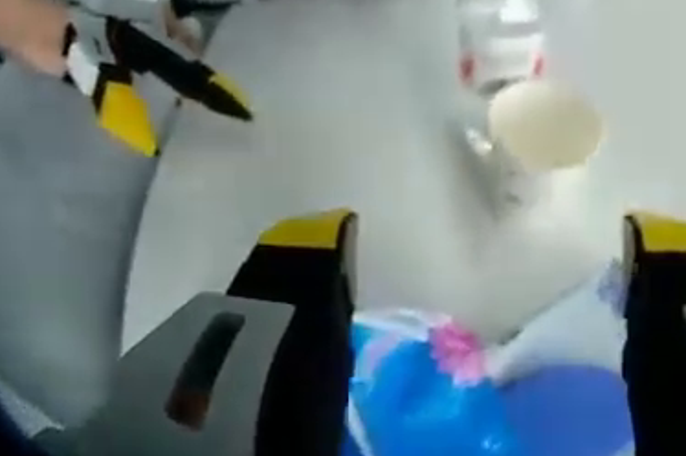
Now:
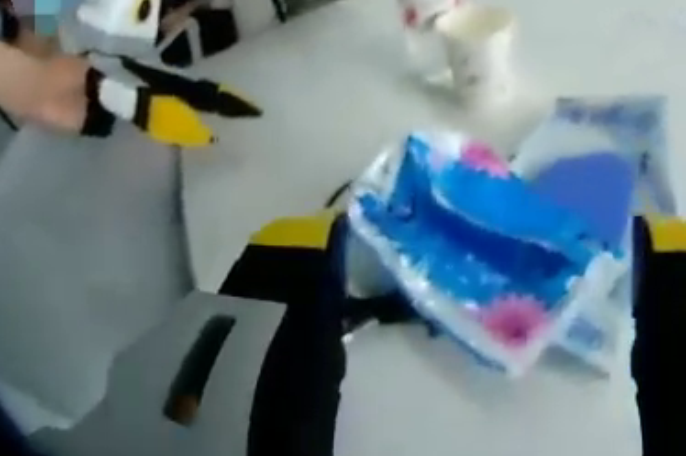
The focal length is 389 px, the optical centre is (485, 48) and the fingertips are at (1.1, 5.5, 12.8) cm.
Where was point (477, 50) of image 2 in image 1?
[529, 174]
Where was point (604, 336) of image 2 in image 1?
out of view
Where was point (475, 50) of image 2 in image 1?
[527, 173]
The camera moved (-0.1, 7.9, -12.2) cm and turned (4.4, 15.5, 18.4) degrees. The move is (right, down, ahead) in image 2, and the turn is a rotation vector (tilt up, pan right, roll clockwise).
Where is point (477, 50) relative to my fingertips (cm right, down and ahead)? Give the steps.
Same point in image 1: (529, 174)
Lens distortion: small
Corrected for the turn = (529, 174) rotated by (-4.4, -15.5, -18.4) degrees = (468, 202)
Parallax in y = 202 - 50 = 152 px
Pixels from centre = 202 - 48 = 154 px
Depth = (focal length × move down - pixels from centre × move ahead) / parallax = (389 × 7.9 - 154 × (-12.2)) / 152 = (3073.1 - (-1878.8)) / 152 = 4951.9 / 152 = 32.6 cm
Right of the camera = (x - centre x) × depth / focal length = (477 - 485) × 32.6 / 389 = -0.7 cm
Down from the camera = (y - centre y) × depth / focal length = (50 - 48) × 32.6 / 389 = 0.2 cm
Offset = (right, down, depth) - fingertips = (-0.7, 0.2, 32.6) - (1.1, 5.5, 12.8) = (-1.8, -5.3, 19.8) cm
Between the fingers? no
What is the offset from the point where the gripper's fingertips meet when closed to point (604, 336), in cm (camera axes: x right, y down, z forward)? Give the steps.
Same point in image 1: out of view, so can't triangulate
Depth by eye ≈ 15.3 cm
Right of the camera ≈ 6.2 cm
Down from the camera ≈ 14.9 cm
Offset = (right, down, depth) - fingertips = (6.2, 14.9, 15.3) - (1.1, 5.5, 12.8) = (5.1, 9.4, 2.5) cm
Between the fingers? no
